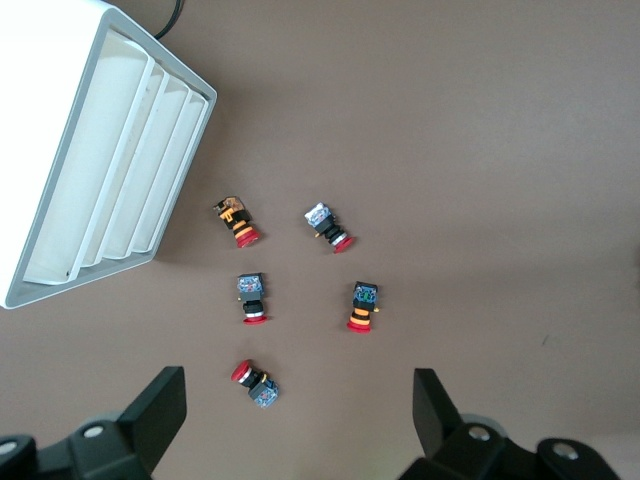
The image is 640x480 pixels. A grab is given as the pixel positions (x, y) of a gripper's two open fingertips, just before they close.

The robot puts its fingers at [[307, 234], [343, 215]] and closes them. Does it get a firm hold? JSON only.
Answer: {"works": true}

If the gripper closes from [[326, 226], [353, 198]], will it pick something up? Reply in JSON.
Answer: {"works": false, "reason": "finger_hits_object"}

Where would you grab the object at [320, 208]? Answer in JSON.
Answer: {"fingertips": [[315, 238], [342, 217]]}

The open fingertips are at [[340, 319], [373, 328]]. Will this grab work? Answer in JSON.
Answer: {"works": true}

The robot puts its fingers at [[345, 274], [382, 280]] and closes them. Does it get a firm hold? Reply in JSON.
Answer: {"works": false, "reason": "slips"}

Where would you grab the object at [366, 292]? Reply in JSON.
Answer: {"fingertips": [[346, 302], [385, 310]]}

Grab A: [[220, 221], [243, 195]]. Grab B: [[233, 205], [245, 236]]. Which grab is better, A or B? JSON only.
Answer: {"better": "A", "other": "too_narrow"}

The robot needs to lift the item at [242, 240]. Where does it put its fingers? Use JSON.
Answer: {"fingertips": [[226, 229], [252, 211]]}

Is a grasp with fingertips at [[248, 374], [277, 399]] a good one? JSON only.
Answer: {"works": false, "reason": "finger_hits_object"}

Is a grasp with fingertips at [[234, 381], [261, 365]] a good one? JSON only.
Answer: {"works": true}

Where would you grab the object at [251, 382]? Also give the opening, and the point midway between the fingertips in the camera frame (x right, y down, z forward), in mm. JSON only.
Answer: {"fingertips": [[246, 391], [269, 369]], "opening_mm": 57, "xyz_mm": [-108, 227, 642]}

